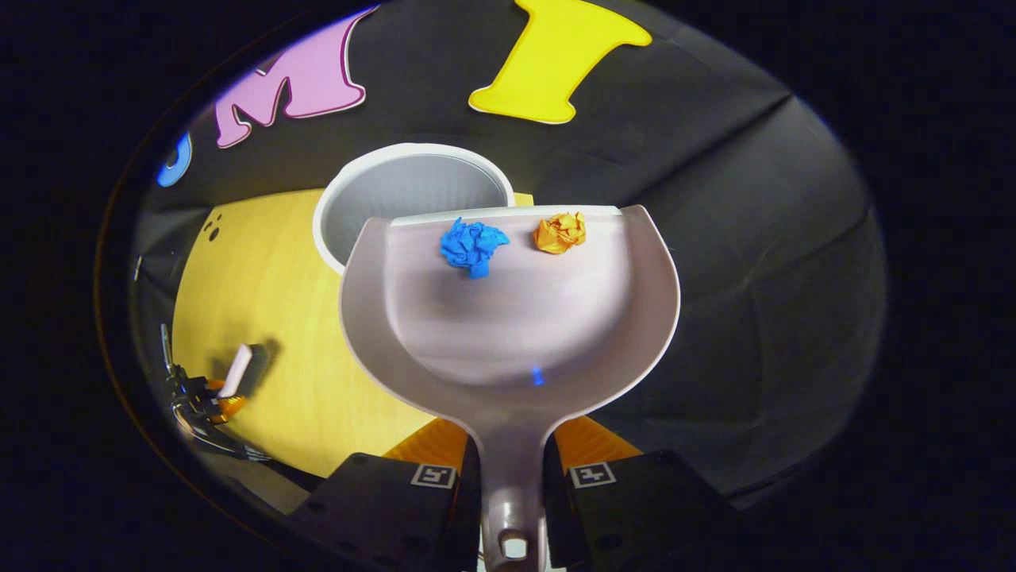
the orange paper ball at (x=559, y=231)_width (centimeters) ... 4
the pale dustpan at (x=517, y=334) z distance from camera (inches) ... 6
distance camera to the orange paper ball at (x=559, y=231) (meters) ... 0.16
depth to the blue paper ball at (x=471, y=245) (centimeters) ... 16
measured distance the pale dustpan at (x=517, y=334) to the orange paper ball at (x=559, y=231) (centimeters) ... 8
